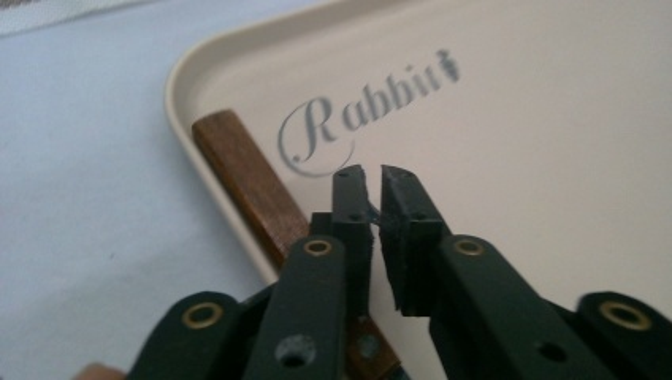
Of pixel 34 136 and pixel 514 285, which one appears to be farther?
pixel 34 136

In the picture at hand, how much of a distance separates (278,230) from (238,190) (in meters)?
0.018

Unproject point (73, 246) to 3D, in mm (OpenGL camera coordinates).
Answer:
(-79, -17, -103)

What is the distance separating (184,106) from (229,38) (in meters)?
0.033

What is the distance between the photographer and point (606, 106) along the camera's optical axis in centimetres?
17.4

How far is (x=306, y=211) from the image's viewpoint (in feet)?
0.392

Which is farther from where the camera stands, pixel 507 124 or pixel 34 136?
pixel 507 124

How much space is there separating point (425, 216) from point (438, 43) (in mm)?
127

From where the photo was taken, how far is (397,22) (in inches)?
6.74

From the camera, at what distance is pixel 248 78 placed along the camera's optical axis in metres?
0.139

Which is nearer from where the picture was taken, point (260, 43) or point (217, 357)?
point (217, 357)

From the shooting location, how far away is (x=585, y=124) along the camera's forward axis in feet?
0.546

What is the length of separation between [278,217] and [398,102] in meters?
0.078

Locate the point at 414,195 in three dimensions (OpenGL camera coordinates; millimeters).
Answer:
(19, -1, -85)

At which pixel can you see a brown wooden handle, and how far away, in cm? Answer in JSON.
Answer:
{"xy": [249, 186], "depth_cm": 10.7}

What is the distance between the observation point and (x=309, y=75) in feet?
0.478

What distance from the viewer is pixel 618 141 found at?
165mm

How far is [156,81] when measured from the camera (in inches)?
5.25
